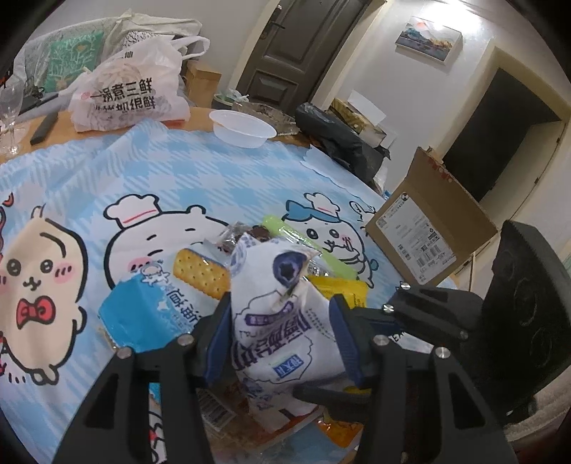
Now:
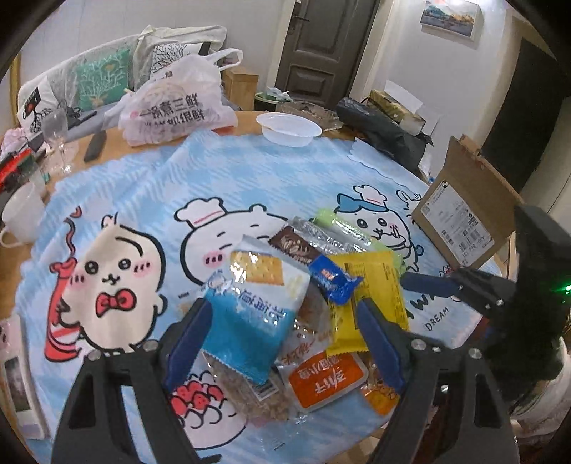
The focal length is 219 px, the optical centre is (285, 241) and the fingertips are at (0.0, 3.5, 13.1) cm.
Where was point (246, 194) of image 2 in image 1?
[185, 193]
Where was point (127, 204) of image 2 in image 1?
[57, 194]
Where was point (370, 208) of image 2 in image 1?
[321, 218]
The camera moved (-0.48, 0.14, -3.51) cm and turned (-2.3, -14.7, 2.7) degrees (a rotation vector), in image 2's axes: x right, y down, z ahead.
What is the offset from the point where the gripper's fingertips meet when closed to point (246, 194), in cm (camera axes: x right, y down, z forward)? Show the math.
In image 1: (185, 193)
Lens distortion: small
Corrected for the turn = (185, 193) rotated by (2.3, 14.7, -2.7) degrees = (244, 191)
Parallax in y = 191 − 194 = -3 px, too small to triangulate
Estimated depth ≈ 29.7 cm
Right of the camera ≈ -5.4 cm
Down from the camera ≈ -6.6 cm
From the fingertips = (right, down, depth) − fingertips = (-5.4, -6.6, 29.7) − (0.0, 3.5, 13.1) = (-5.4, -10.1, 16.6) cm
Between the fingers? no
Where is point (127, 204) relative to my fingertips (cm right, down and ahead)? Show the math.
In image 1: (57, 194)
Lens distortion: too large to triangulate
Estimated depth ≈ 21.0 cm
Right of the camera ≈ -18.8 cm
Down from the camera ≈ -4.5 cm
From the fingertips = (right, down, depth) − fingertips = (-18.8, -4.5, 21.0) − (0.0, 3.5, 13.1) = (-18.8, -8.0, 7.9) cm
Between the fingers? no
